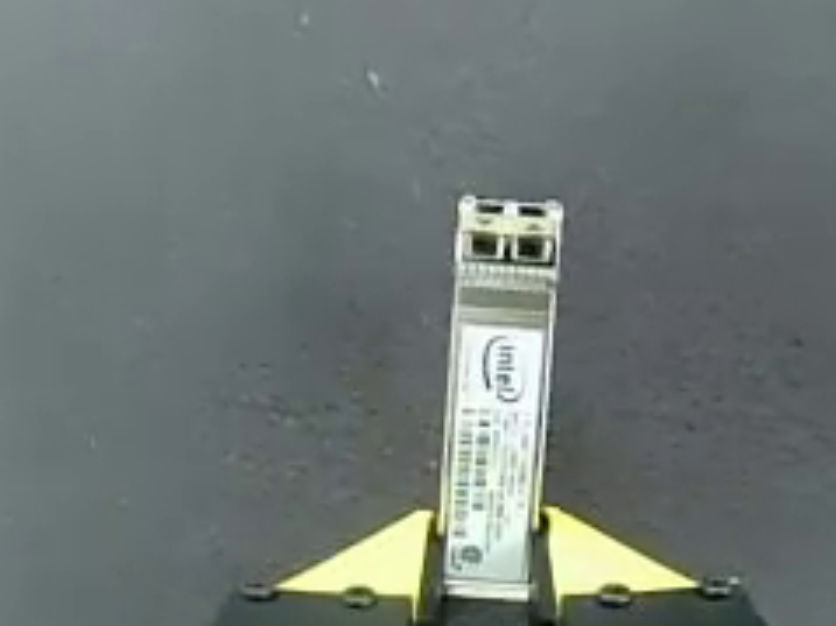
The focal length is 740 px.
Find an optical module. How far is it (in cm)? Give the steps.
Location: (494, 396)
Opposite edges: (445, 396), (546, 403)
Apparent size = √((546 − 445)² + (403 − 396)²) = 101 px
Actual size ≈ 1.4 cm
Distance from the camera = focal length × actual size ÷ apparent size = 740 × 1.4 ÷ 101 = 10.3 cm
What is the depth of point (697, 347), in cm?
12.2
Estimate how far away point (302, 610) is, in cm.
7.8
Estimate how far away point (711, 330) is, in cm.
12.3
